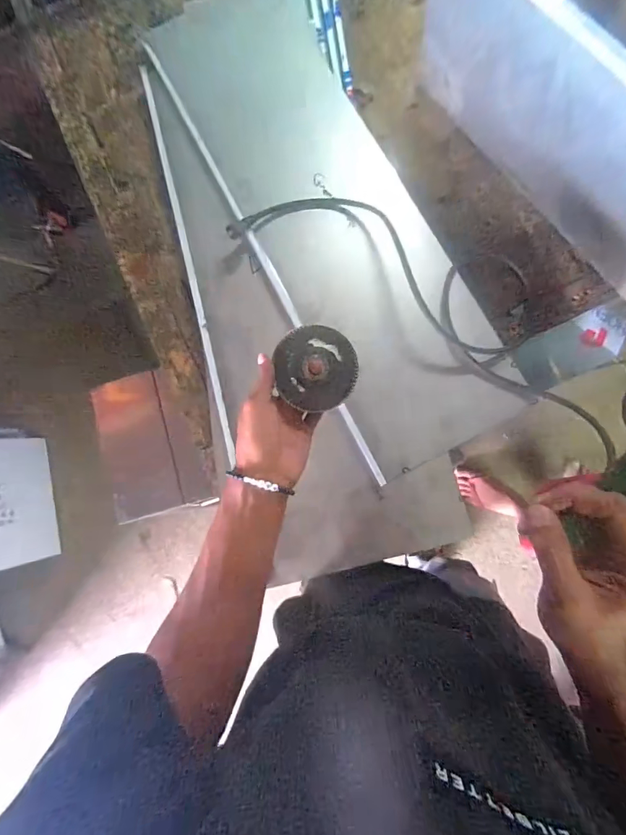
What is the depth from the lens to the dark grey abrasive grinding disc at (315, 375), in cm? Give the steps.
Opposite edges: (315, 324), (315, 414)
Physical size across the line of sight ≈ 9.8 cm
Size in the image = 414 - 324 = 90 px
Focal length ≈ 400 px
Depth = focal length × physical size / size in the image = 400 × 9.8 / 90 = 43.6 cm
